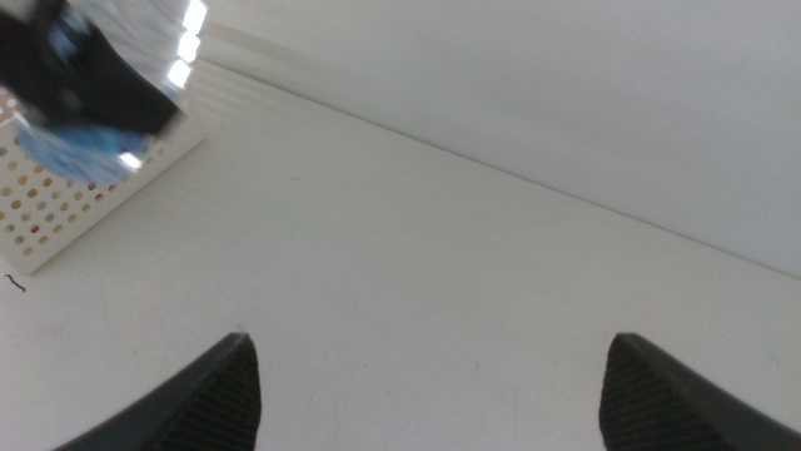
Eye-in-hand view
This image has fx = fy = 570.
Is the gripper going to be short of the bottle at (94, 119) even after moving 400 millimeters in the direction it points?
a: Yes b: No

b: No

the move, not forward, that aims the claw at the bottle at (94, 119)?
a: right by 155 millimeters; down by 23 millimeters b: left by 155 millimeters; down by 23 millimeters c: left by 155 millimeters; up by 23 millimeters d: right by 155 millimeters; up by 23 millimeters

c: left by 155 millimeters; up by 23 millimeters

